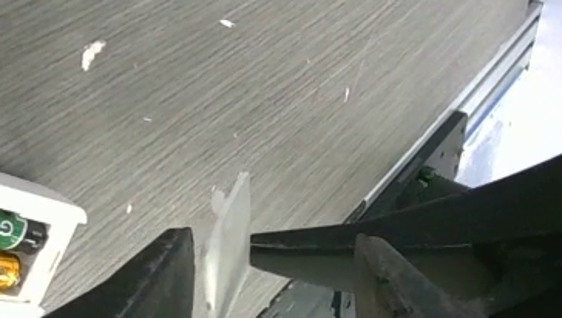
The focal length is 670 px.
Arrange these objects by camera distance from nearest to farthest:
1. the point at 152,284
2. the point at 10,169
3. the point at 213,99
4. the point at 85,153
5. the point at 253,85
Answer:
1. the point at 152,284
2. the point at 10,169
3. the point at 85,153
4. the point at 213,99
5. the point at 253,85

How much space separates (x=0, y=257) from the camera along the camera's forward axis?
17.1 cm

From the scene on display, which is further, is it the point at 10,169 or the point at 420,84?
the point at 420,84

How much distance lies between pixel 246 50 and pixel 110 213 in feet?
0.277

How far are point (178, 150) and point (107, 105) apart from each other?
4.5 centimetres

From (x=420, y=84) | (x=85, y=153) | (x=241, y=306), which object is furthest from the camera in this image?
(x=420, y=84)

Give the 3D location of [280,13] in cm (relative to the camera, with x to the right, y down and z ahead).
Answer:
(0.0, -6.0, 27.6)

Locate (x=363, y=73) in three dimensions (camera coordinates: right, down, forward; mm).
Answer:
(46, -47, 370)

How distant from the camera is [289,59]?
295 millimetres

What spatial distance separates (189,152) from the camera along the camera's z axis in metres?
0.257

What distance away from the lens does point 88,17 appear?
7.55 inches

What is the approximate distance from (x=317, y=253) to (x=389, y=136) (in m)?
0.270

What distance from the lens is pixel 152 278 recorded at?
0.106 metres

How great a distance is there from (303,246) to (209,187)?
0.102 m

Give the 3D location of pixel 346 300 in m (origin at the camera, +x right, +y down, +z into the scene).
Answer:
(0.044, 0.096, 0.451)

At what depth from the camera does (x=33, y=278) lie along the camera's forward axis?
7.18 inches

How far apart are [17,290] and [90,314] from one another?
9.9 centimetres

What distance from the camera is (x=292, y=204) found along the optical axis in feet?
1.152

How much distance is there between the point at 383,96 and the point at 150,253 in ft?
0.991

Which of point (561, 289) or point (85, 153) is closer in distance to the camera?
point (561, 289)

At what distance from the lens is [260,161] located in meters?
0.306

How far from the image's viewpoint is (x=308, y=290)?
1.332ft

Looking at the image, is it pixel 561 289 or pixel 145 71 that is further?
pixel 145 71
